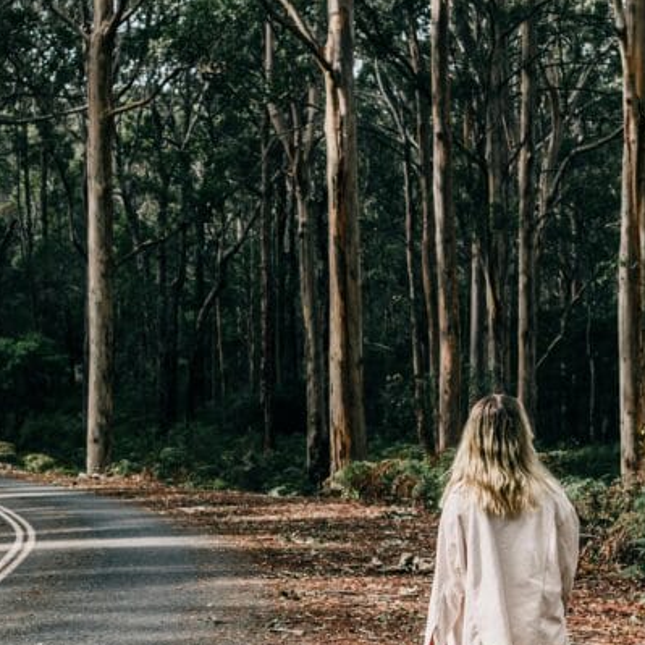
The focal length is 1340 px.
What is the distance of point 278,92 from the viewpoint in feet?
104

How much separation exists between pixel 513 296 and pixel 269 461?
21.8 meters

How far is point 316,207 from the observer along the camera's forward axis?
144 feet

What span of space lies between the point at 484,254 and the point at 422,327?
14.4m

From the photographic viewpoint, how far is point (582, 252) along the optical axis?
166 feet

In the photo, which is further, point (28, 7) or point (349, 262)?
point (28, 7)

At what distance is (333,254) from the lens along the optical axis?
21233 millimetres

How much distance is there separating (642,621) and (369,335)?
47893mm

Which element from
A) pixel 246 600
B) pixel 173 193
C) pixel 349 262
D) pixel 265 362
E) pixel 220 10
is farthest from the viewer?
pixel 173 193

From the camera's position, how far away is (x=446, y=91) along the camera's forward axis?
2350 cm

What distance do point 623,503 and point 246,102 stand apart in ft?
70.7

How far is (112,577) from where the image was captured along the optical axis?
485 inches

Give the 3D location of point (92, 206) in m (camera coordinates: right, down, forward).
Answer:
(-4.50, -2.28, 26.29)

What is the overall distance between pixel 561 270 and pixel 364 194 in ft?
31.1

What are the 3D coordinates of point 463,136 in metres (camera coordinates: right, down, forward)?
(3.93, -5.19, 37.65)

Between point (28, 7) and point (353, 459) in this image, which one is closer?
point (353, 459)

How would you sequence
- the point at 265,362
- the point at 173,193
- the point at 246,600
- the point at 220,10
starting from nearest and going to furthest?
the point at 246,600 → the point at 220,10 → the point at 265,362 → the point at 173,193

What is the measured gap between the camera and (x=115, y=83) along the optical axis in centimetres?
4015

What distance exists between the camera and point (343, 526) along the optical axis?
53.9 feet

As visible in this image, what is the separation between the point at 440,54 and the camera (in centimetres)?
2332

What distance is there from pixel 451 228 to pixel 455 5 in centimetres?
1051

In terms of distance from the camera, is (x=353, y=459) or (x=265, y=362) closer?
(x=353, y=459)

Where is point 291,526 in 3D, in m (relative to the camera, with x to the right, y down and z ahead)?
(-0.39, 2.56, 16.74)
